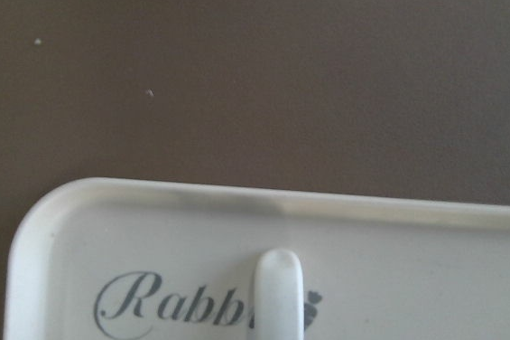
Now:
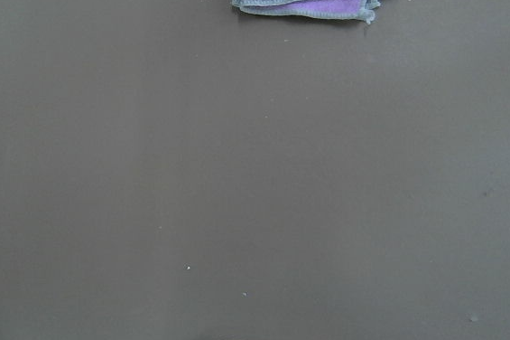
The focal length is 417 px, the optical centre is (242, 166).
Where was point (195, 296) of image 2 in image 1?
[72, 99]
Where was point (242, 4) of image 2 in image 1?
out of view
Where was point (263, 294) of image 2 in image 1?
[213, 93]
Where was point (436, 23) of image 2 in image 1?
out of view
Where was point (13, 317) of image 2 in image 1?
out of view
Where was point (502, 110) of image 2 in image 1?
out of view
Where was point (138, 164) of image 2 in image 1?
out of view
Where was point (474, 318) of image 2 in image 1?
out of view
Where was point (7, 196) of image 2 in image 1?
out of view
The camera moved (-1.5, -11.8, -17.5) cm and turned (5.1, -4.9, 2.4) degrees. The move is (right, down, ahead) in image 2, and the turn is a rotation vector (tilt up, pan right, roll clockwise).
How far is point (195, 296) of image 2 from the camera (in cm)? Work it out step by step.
Match in image 1: (72, 99)
Lens distortion: small
With the camera's turn undone = (72, 99) rotated by (-5.1, 4.9, -2.4) degrees = (112, 144)
Disparity in y = 144 − 296 = -152 px
Pixels from centre = 144 − 166 = -22 px
Depth = (focal length × move down − pixels from centre × move ahead) ÷ disparity = (417 × (-11.8) − (-22) × (-17.5)) ÷ (-152) = (-4920.6 − 385) ÷ (-152) = -5305.6 ÷ (-152) = 34.9 cm
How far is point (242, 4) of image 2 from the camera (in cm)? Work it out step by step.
Match in image 1: out of view, so can't triangulate
Depth by eye ≈ 36.3 cm
